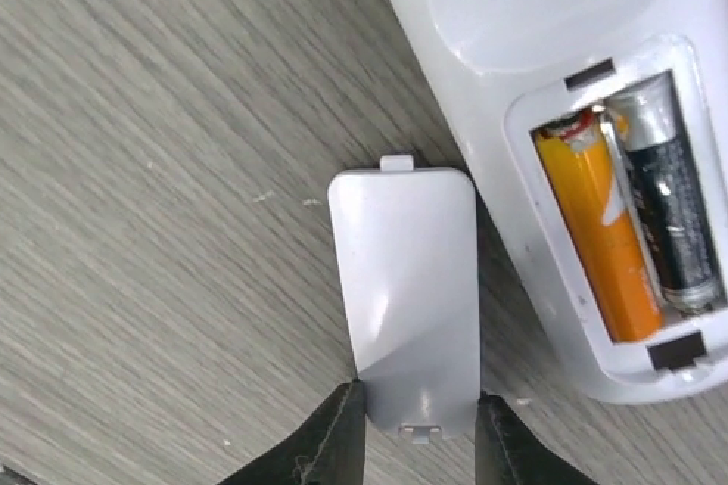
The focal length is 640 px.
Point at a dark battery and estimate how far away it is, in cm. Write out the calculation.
Position in the image: (669, 202)
Edges: (635, 205), (701, 188)
Apparent size = √((701 - 635)² + (205 - 188)²) = 68 px
Physical size ≈ 1.0 cm
Depth = focal length · physical size / apparent size = 640 · 1.0 / 68 = 9.4 cm
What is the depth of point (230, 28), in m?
0.105
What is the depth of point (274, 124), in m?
0.115
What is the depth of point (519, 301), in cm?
13.8
